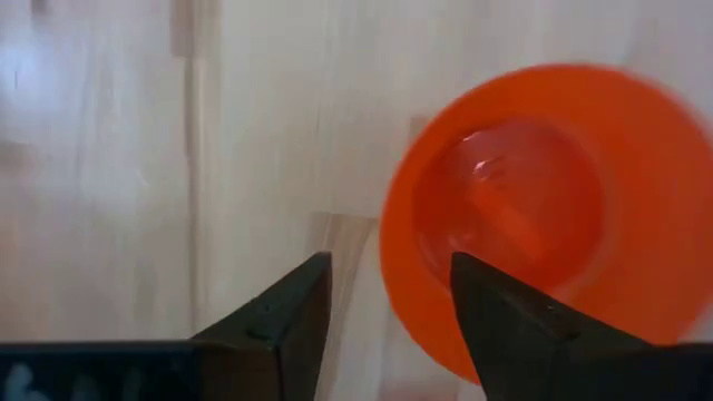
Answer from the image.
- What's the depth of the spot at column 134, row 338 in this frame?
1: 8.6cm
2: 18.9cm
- 2
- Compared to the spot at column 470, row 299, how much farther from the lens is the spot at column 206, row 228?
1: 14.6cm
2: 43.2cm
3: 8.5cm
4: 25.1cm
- 3
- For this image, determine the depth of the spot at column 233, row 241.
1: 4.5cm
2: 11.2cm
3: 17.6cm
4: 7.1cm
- 3
